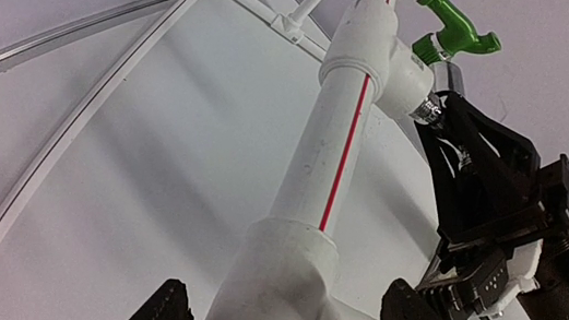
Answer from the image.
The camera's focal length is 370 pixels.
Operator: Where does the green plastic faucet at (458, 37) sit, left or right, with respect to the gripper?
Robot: right
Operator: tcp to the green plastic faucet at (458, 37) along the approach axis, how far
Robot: 24.8 cm
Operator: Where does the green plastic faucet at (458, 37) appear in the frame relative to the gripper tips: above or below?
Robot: above
